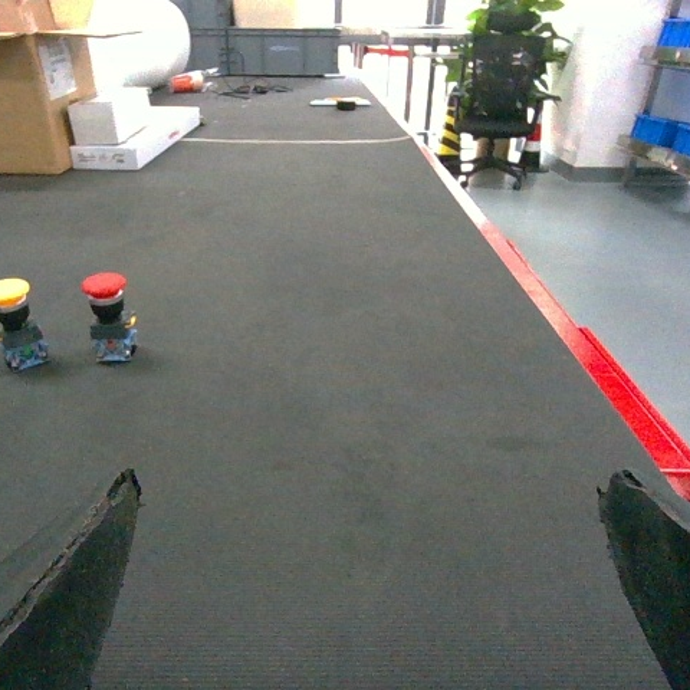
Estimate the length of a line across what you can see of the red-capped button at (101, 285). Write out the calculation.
Physical size ≈ 3.8 cm
Endpoints: (82, 285), (125, 285)
Apparent size = 125 − 82 = 43 px
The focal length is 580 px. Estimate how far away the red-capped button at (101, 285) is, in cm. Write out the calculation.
Depth = focal length × physical size ÷ apparent size = 580 × 3.8 ÷ 43 = 51.3 cm
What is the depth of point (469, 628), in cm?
31.7
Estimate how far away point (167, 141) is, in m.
1.36
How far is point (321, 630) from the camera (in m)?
0.32
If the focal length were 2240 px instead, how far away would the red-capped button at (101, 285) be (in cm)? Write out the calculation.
Depth = focal length × physical size ÷ apparent size = 2240 × 3.8 ÷ 43 = 198.0 cm
